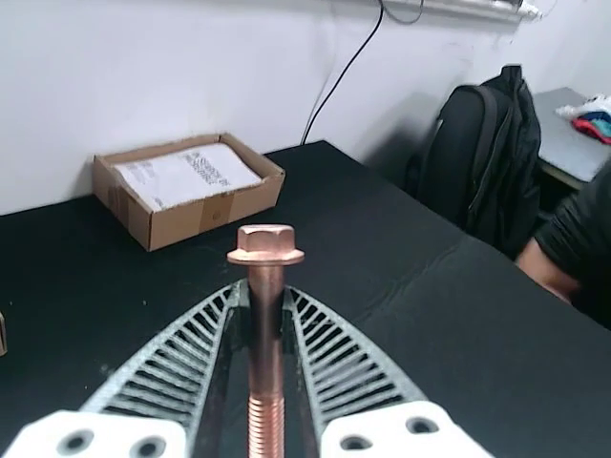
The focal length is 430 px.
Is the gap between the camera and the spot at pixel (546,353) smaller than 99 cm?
yes
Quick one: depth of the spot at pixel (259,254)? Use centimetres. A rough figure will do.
The depth is 13 cm.
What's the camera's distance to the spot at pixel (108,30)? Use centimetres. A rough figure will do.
45 cm.
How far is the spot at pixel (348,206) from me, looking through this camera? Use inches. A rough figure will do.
That's 26 in.
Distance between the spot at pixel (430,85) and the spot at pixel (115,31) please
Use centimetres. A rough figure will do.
77 cm or so.
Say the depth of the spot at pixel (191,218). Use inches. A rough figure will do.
Looks like 19 in.
